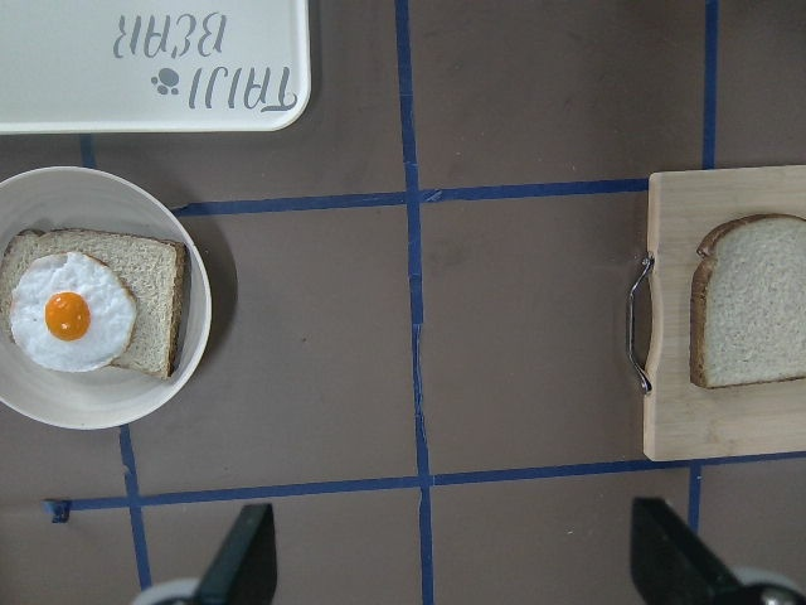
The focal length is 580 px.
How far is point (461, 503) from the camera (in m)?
0.50
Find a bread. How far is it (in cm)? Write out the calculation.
Position in the image: (748, 284)
Edges: (748, 217), (748, 383)
Span in the image = 383 - 217 = 166 px
Actual span ~ 13.3 cm
Depth = focal length * actual span / span in the image = 580 * 13.3 / 166 = 46.5 cm
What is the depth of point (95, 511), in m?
0.49
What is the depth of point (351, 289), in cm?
46.9
